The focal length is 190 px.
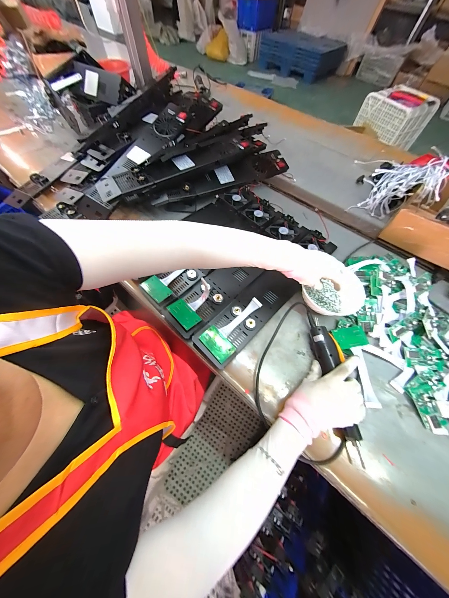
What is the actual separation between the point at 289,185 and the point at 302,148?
0.284 metres

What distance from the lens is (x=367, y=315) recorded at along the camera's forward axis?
45.4 cm

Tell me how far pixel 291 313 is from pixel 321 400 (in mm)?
198

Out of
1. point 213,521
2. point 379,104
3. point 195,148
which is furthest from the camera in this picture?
point 379,104

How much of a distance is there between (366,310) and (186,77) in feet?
5.765

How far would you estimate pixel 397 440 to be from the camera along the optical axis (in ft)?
1.218

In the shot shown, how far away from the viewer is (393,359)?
433 mm

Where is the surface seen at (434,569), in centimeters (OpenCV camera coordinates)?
(31.2, 40.3, 28.5)

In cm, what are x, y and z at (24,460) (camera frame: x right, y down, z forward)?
(-15.2, 12.3, 14.6)

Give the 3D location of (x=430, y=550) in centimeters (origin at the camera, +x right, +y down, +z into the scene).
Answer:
(31.6, 38.7, 29.4)

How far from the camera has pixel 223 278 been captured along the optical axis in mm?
514

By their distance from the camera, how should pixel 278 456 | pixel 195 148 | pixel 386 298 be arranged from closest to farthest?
1. pixel 278 456
2. pixel 386 298
3. pixel 195 148

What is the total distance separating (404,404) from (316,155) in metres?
0.962

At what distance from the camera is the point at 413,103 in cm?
154.2

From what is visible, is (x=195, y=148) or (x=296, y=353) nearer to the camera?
(x=296, y=353)

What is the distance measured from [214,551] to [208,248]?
0.397 m

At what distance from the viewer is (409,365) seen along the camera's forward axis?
42.7cm

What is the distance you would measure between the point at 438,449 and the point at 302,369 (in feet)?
0.901

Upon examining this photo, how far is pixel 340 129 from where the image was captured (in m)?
0.973

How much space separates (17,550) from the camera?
0.125 metres

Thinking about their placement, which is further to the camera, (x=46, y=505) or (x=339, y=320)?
(x=339, y=320)

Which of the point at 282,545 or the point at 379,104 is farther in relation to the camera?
the point at 379,104

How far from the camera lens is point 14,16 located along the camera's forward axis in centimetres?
141.9
